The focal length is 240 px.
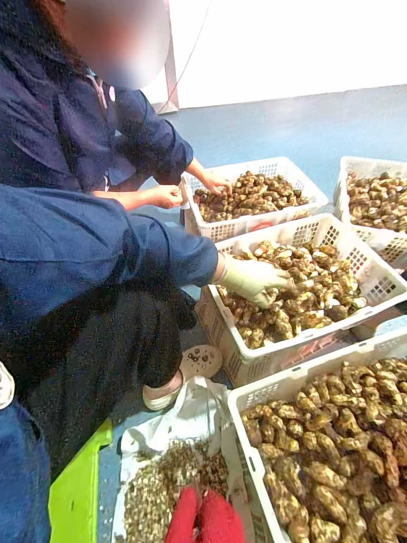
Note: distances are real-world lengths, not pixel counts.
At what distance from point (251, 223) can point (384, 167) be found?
650mm

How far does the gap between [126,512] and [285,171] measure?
1.25 metres

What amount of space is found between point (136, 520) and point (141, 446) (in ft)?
0.47

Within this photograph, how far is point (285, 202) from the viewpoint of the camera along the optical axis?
0.93 metres

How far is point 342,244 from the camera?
78.4cm

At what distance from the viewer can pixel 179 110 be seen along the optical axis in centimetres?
225.4

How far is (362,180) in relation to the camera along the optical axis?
39.74 inches

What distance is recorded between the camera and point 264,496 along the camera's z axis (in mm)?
380

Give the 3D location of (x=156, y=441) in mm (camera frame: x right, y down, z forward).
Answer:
(-125, 452, 651)

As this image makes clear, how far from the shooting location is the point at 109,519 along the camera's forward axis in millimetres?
603

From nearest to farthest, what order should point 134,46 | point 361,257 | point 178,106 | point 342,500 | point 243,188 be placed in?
point 342,500
point 134,46
point 361,257
point 243,188
point 178,106

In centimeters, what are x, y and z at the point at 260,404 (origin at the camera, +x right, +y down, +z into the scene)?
(13.0, 30.0, 55.4)

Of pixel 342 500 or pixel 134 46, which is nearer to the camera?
pixel 342 500

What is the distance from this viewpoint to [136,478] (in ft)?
2.10

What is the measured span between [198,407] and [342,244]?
67.8 cm

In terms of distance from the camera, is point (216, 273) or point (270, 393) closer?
point (216, 273)

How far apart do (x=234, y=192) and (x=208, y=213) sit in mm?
137

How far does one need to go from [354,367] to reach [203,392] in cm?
42.4

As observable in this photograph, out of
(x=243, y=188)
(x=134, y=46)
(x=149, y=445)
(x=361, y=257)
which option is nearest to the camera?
(x=134, y=46)

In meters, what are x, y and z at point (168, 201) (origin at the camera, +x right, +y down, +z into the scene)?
(-0.107, -0.212, 0.739)

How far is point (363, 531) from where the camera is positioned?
1.258 feet

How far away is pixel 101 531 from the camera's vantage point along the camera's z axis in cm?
58.8

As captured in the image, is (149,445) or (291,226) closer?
(149,445)
